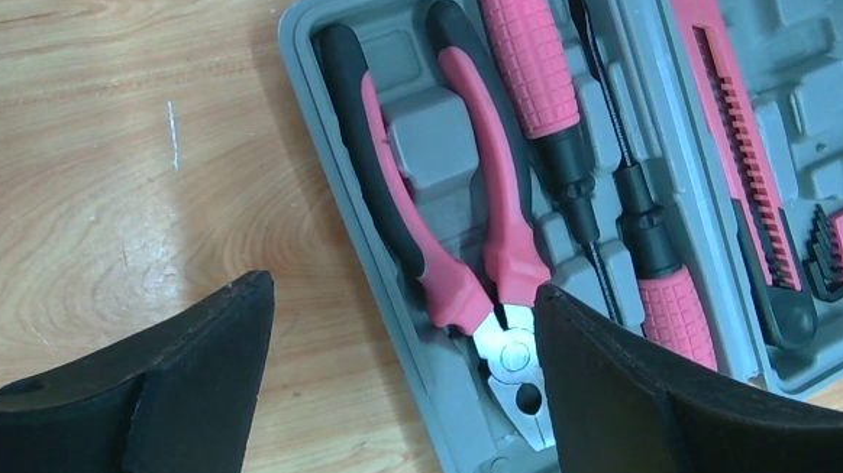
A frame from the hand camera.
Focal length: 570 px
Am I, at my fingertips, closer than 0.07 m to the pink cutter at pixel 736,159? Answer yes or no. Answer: No
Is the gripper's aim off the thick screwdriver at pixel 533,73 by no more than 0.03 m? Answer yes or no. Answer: No
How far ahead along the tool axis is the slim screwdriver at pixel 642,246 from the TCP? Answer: 0.046 m
